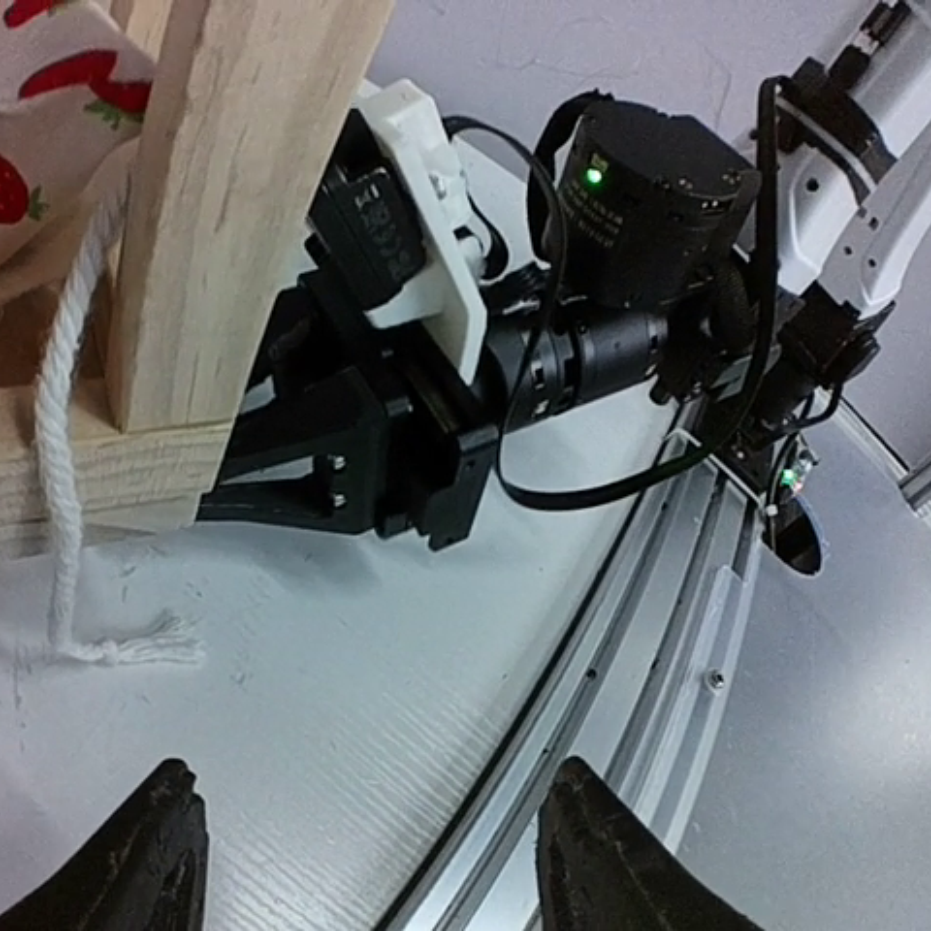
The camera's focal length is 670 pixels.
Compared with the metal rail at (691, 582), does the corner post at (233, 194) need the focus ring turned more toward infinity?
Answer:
no
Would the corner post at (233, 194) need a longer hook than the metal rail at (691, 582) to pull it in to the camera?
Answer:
no
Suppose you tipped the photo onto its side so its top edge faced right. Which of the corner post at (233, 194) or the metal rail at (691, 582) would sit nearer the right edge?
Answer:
the corner post
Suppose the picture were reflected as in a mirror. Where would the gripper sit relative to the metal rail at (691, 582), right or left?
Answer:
right
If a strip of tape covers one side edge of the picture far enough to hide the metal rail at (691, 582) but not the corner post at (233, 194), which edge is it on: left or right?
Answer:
right
